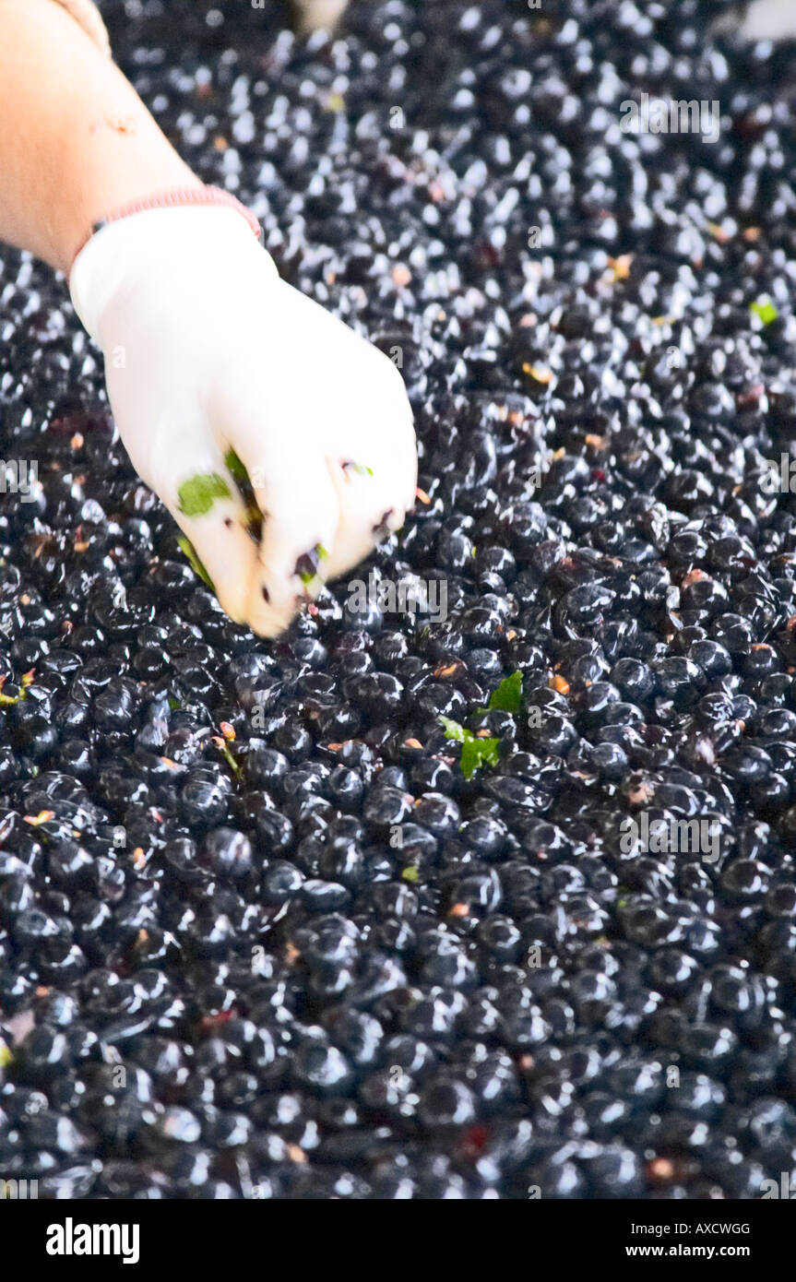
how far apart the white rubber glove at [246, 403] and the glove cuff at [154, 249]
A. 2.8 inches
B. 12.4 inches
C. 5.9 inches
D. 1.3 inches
A
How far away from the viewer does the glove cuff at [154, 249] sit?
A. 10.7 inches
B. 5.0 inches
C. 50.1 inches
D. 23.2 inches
D
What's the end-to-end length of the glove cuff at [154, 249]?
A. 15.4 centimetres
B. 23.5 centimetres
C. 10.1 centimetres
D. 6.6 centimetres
D
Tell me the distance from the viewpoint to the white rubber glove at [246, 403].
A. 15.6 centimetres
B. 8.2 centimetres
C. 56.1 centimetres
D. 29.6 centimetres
C
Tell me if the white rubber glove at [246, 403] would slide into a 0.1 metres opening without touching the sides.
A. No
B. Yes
B
